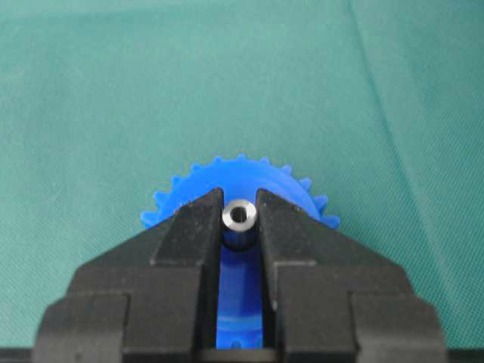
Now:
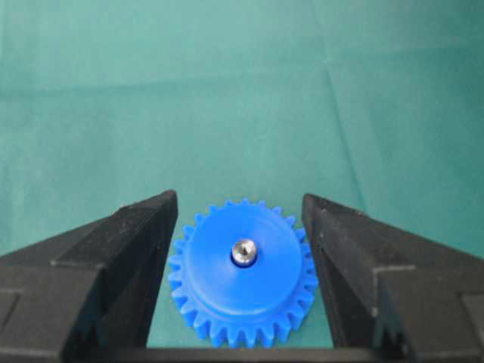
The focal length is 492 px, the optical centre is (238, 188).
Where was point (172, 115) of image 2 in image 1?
[147, 51]
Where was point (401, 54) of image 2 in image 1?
out of view
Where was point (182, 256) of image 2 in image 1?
hidden
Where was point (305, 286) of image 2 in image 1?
hidden
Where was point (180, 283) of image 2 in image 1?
hidden
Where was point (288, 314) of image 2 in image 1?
hidden
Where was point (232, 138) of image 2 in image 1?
[225, 80]
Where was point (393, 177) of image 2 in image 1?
[437, 129]
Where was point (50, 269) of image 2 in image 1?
on the gripper
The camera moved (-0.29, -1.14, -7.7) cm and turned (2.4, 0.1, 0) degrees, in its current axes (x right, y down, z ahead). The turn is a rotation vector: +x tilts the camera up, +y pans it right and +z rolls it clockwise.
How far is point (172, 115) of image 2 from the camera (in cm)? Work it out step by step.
Match in image 1: (147, 51)
Lens distortion: small
With the camera's turn undone = (147, 51) rotated by (-2.4, -0.1, 0) degrees = (147, 73)
Disparity in y = 73 - 115 = -42 px
Pixels from centre = 73 - 188 = -115 px
Depth = (focal length * move down - pixels from centre * move ahead) / disparity = (492 * (-1.14) - (-115) * (-7.7)) / (-42) = (-560.88 - 885.5) / (-42) = -1446.38 / (-42) = 34.4 cm
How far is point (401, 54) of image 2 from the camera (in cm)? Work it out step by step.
Match in image 1: out of view, so can't triangulate
Depth by eye ~ 37.2 cm
